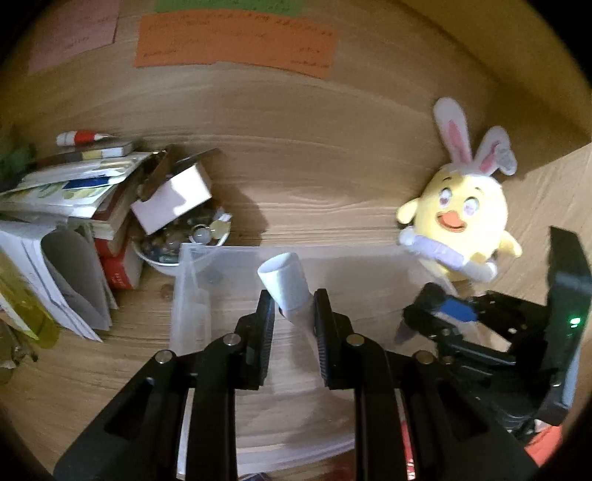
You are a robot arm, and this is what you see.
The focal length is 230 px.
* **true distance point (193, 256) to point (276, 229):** 0.17 metres
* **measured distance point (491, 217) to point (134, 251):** 0.44 metres
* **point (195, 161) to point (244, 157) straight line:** 0.07 metres
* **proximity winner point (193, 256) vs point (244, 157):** Point (193, 256)
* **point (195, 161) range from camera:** 0.18 metres
